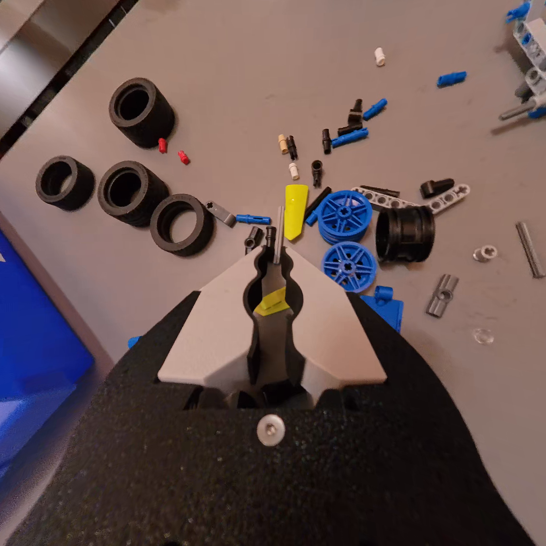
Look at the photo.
<question>Figure out whether pixel [125, 430] or the yellow panel located at [295, 215] is nearer the camera.</question>
<answer>pixel [125, 430]</answer>
<question>Need to know the nearer one: pixel [89, 328] or pixel [510, 315].</question>
<answer>pixel [510, 315]</answer>
<question>Of the two, the thin grey axle located at [279, 233] and pixel [225, 110], which one is farther back?</question>
<answer>pixel [225, 110]</answer>
<question>How far is pixel [296, 86] from me, looking through this camera (metres)?</question>
<answer>0.173</answer>
<question>Could you estimate how far pixel [381, 499] is from the camera (metres)?</question>
<answer>0.041</answer>
<question>From where this photo was taken, how far away is pixel [330, 56] (metres)?</question>
<answer>0.171</answer>
<question>Give an estimate of the distance between the thin grey axle located at [279, 233] and the yellow panel located at [295, 215]. Answer in metres.</question>
<answer>0.016</answer>
<question>How far is pixel [296, 86] from pixel [125, 430] (metres)?</question>
<answer>0.220</answer>
